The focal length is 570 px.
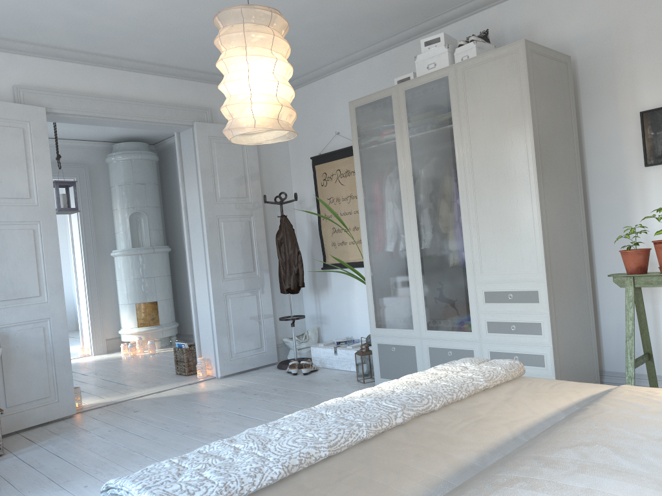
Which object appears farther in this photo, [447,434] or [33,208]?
[33,208]

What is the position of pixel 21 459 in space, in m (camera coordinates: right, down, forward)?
(-1.86, 1.20, 3.43)

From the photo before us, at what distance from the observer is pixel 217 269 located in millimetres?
5252

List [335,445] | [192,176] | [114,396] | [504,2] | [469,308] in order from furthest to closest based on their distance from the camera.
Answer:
[469,308], [192,176], [114,396], [504,2], [335,445]

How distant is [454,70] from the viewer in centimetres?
365

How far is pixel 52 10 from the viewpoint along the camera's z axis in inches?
149

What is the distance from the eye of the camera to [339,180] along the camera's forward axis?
5476 millimetres

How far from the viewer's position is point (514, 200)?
11.2 ft

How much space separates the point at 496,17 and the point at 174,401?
3.81 m

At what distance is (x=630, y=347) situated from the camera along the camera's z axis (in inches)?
125

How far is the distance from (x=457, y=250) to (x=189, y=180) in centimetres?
285

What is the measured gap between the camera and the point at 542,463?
112 cm

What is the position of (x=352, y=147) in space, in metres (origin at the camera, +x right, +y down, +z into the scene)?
(0.19, -1.03, 5.31)

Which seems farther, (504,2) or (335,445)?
(504,2)

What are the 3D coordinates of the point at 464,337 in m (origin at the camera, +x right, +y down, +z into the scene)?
(0.87, 0.52, 3.75)

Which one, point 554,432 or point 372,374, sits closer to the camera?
point 554,432

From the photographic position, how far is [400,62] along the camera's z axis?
4.88 metres

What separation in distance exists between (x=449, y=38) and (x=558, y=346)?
2.20m

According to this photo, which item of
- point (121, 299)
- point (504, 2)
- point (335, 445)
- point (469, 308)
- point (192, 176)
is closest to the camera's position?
point (335, 445)

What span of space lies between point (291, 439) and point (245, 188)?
4316 millimetres

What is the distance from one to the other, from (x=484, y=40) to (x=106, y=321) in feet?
19.7

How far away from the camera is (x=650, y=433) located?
3.96 feet

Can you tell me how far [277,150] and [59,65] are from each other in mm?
2167
